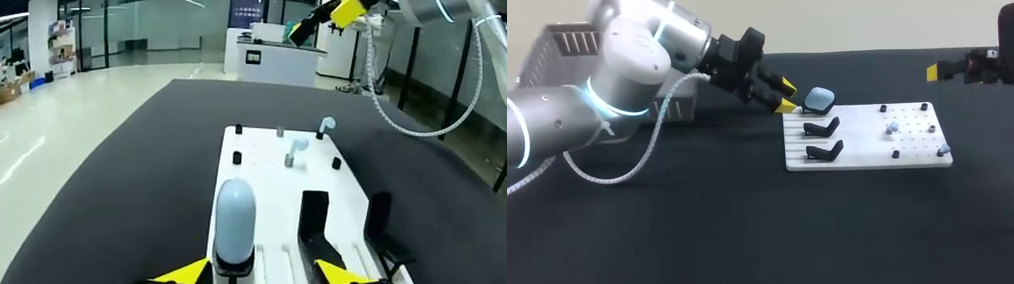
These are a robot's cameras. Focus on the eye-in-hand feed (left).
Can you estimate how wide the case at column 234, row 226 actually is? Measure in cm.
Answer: It measures about 2.3 centimeters.
